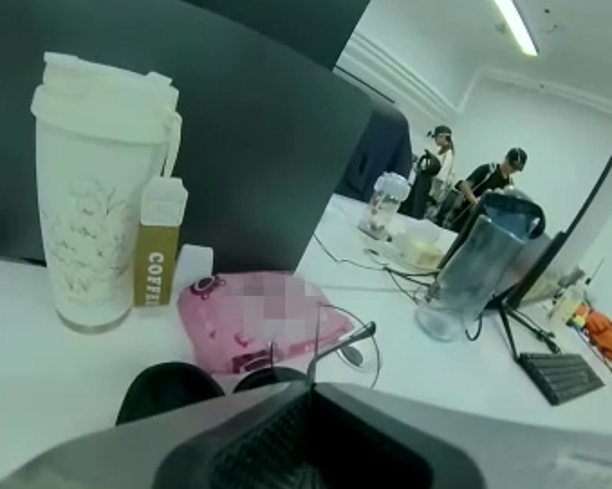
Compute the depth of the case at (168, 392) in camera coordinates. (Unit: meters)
0.158 m from the camera.
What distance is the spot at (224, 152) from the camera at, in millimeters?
That's 218 mm.
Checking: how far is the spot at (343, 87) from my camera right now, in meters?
Close to 0.227 m.
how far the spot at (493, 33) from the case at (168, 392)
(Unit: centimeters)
The distance is about 411.3 cm.
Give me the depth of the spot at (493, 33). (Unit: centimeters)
235.7 cm.
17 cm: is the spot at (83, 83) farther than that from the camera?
no
